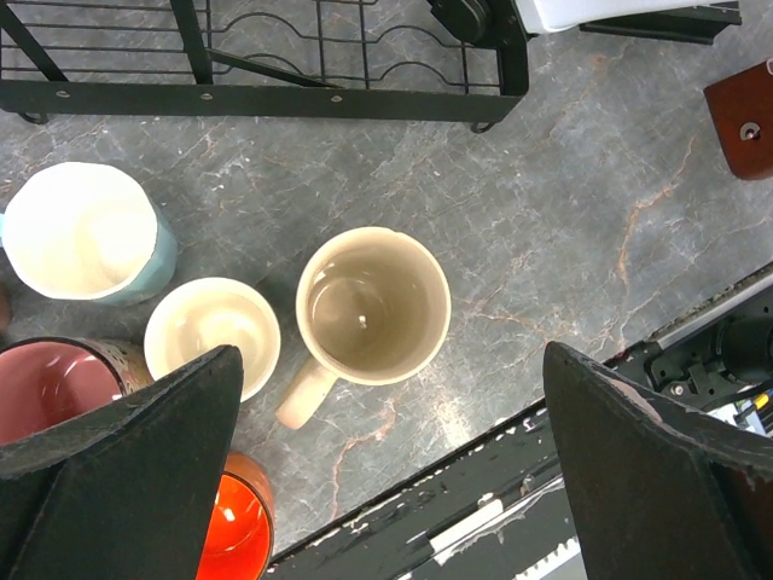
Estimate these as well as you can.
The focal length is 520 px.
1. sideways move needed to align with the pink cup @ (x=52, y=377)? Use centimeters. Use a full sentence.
To line the gripper up with the pink cup @ (x=52, y=377), it needs to move 25 centimeters to the left.
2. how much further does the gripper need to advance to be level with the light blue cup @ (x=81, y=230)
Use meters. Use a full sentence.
In the pointing direction, the distance still to close between the jaws and the light blue cup @ (x=81, y=230) is 0.19 meters.
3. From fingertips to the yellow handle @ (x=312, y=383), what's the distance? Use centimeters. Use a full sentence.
The Euclidean distance from the gripper fingertips to the yellow handle @ (x=312, y=383) is 17 centimeters.
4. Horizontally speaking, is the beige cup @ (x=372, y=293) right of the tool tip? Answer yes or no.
no
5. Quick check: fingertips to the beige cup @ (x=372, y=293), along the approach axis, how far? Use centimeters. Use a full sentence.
The approach-axis offset between the TCP and the beige cup @ (x=372, y=293) is 20 centimeters.
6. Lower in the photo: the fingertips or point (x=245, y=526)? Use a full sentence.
Point (x=245, y=526) is lower in the photo.
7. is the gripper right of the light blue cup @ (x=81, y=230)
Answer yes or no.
yes
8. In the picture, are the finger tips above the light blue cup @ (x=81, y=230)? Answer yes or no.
No.
